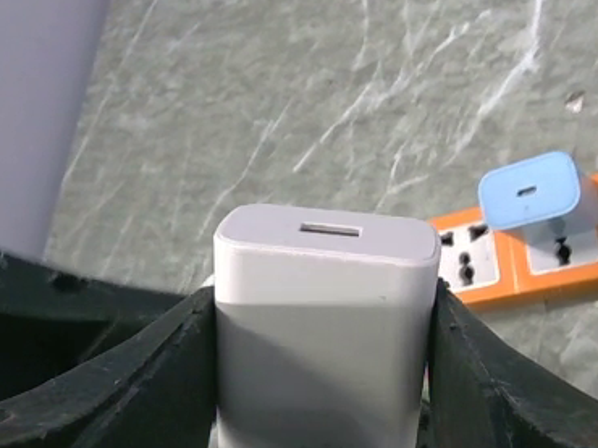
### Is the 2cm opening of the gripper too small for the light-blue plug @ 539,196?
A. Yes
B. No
A

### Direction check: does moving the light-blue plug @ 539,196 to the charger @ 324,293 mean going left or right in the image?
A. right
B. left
B

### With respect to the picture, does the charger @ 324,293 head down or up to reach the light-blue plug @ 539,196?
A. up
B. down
A

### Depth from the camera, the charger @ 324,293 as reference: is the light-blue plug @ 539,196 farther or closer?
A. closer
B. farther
B

